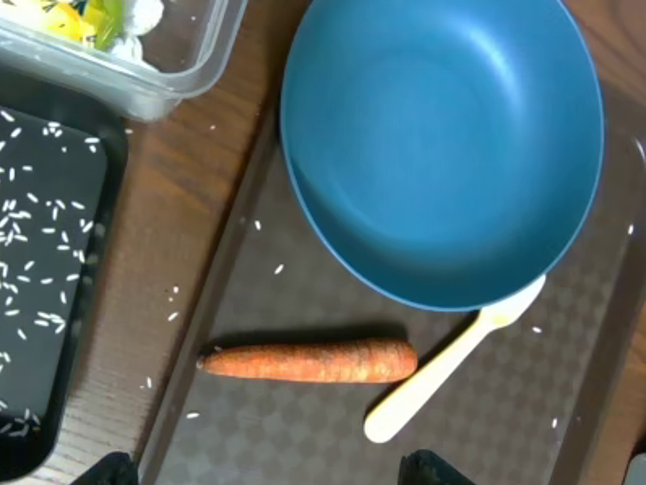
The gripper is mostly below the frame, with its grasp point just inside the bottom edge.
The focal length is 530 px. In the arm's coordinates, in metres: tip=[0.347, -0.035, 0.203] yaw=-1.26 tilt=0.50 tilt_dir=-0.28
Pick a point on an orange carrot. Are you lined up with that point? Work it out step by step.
Orange carrot: at (375, 359)
Spot straight below the gripper: (153, 335)
Offset right in the picture ~ 0.127 m
Offset up in the picture ~ -0.014 m
Picture right, in the arm's axes = (cos(yaw), sin(yaw)) = (cos(-1.26), sin(-1.26)) = (0.306, -0.952)
Picture up, in the arm's axes = (-sin(yaw), cos(yaw)) = (0.952, 0.306)
Move = offset right * picture right + offset up * picture up = 0.127 * (0.306, -0.952) + (-0.014) * (0.952, 0.306) = (0.026, -0.125) m
New position = tip + move = (0.347, -0.035) + (0.026, -0.125) = (0.373, -0.160) m
Length of the move = sqrt(0.026**2 + (-0.125)**2) = 0.128 m
Lined up (within 0.02 m)? 0.128 >= 0.02, so no
